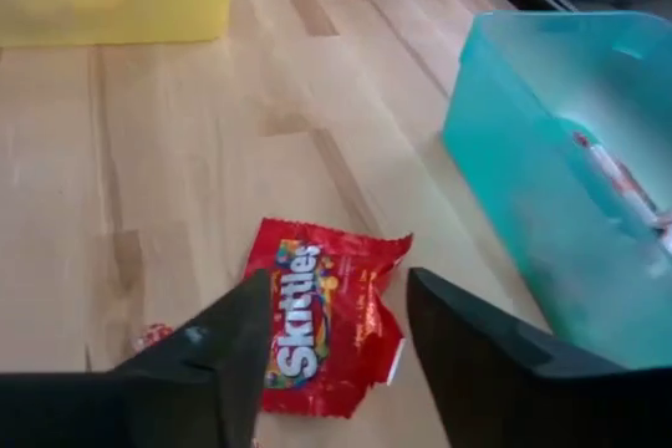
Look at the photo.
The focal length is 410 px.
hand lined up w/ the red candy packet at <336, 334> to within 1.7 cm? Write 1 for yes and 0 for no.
0

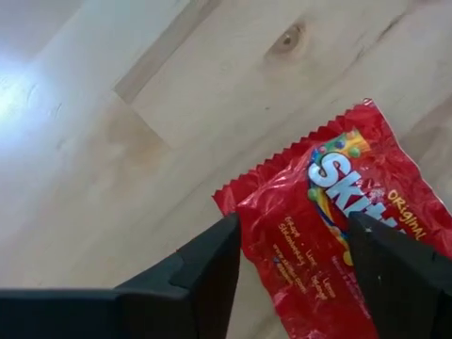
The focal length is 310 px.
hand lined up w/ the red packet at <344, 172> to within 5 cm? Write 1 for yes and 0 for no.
1

